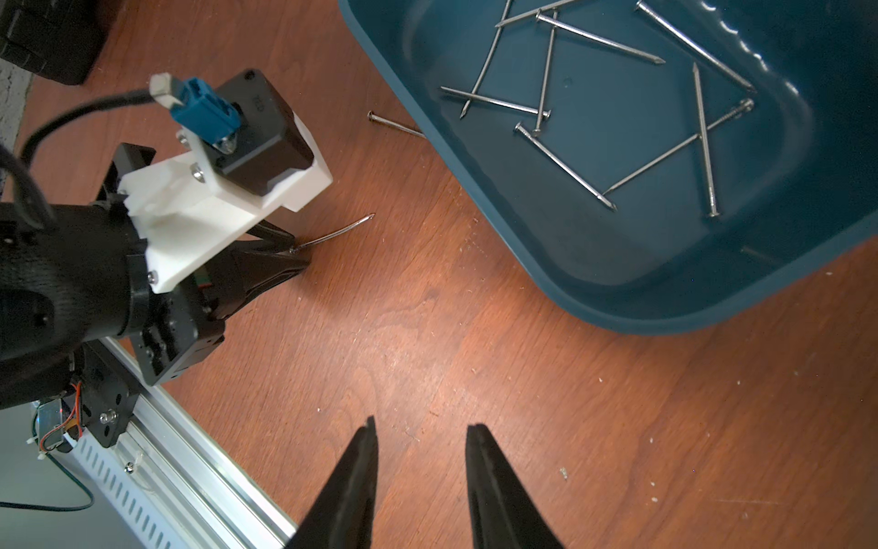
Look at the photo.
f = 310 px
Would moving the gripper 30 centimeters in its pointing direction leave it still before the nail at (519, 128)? No.
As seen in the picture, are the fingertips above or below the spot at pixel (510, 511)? In the picture, the fingertips are above the spot at pixel (510, 511).
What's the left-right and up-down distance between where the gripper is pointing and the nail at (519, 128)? The offset is 5.6 centimeters right and 7.6 centimeters up.
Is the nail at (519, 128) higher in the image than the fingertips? Yes.
